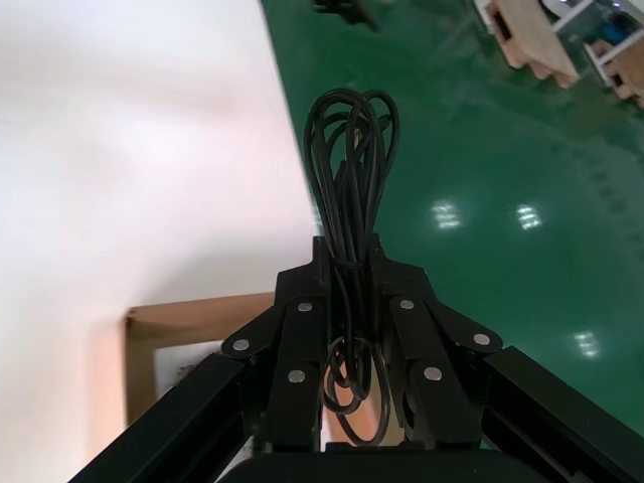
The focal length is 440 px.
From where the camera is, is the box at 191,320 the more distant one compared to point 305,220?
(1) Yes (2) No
2
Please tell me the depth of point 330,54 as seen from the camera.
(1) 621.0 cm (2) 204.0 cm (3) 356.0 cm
2
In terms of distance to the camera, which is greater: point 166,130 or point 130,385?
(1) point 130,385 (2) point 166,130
2
